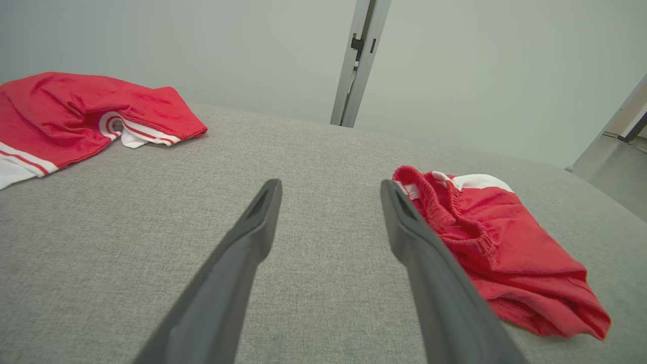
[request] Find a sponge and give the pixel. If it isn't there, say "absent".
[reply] absent
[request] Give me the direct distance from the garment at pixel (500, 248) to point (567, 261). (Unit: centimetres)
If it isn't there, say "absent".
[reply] 6.2 cm
